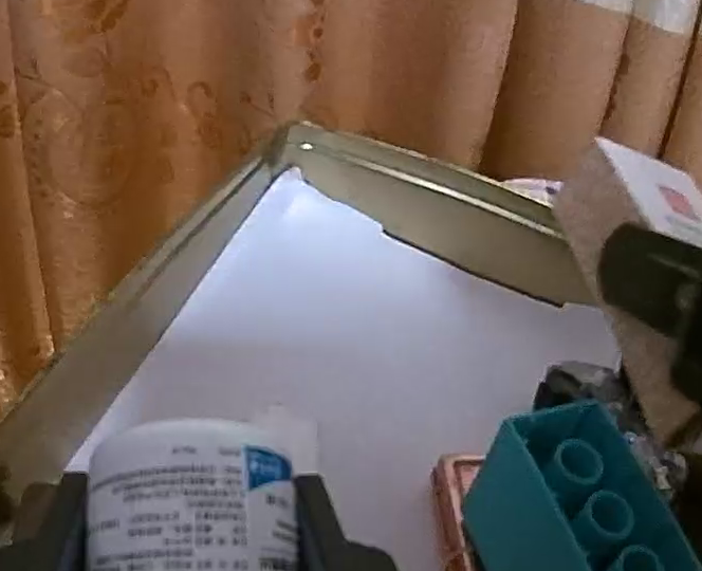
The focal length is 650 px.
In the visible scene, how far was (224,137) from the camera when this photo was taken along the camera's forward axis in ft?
1.84

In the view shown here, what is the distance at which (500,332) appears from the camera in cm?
26.6

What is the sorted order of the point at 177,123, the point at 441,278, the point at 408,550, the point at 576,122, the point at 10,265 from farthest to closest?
the point at 10,265
the point at 177,123
the point at 576,122
the point at 441,278
the point at 408,550

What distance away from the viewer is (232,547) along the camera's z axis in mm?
87

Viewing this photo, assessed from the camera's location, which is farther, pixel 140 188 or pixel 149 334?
pixel 140 188

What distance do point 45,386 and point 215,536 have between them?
3.15 inches

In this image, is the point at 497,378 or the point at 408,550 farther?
the point at 497,378

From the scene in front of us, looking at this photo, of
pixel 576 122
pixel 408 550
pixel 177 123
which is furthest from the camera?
pixel 177 123

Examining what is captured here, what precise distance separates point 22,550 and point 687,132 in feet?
1.53

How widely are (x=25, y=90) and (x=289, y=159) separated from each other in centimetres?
31.7

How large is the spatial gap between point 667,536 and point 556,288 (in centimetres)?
16.6

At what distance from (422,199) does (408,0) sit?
9.02 inches

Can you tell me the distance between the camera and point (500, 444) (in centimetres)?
15.0

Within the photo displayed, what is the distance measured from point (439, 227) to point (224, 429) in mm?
207

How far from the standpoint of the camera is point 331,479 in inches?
7.46

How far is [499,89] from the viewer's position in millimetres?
452

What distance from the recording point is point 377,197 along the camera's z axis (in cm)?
28.9

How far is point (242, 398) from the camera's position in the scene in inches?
8.04

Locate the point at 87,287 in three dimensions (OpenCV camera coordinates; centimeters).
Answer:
(-25.3, 0.0, 58.7)

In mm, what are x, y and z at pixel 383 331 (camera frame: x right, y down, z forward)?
(12, 17, 247)

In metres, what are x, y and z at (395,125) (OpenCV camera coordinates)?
(0.038, -0.122, 0.490)

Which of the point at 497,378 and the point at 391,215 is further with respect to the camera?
the point at 391,215

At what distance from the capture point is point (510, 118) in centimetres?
45.9
